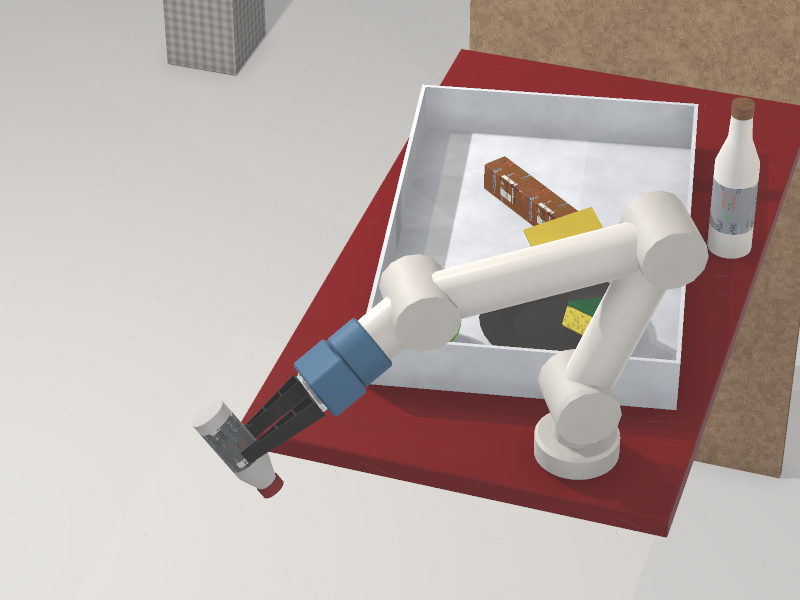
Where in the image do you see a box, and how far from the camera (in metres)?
(523, 192), 3.263 metres

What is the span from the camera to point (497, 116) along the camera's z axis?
11.284 ft

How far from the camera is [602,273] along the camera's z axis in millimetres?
2714

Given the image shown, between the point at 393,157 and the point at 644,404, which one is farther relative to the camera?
the point at 393,157

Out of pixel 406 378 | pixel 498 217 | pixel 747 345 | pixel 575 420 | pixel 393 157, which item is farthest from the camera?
pixel 393 157

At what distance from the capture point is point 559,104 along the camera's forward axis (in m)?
3.412

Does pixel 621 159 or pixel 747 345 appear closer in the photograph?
pixel 621 159

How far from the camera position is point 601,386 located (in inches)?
110.02

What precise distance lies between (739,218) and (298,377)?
70.7 cm

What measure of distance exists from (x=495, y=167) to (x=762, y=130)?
43.3 centimetres

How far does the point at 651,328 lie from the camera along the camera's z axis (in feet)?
10.126

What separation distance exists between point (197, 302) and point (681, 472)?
1.773 meters

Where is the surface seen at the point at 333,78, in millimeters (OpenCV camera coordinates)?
(-144, -480, 5104)

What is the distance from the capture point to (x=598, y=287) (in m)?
3.133

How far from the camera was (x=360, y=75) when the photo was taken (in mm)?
5114

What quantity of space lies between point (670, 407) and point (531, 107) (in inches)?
25.20

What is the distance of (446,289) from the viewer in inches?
108.00

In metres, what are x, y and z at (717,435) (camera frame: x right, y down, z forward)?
(0.546, 0.233, 4.052)
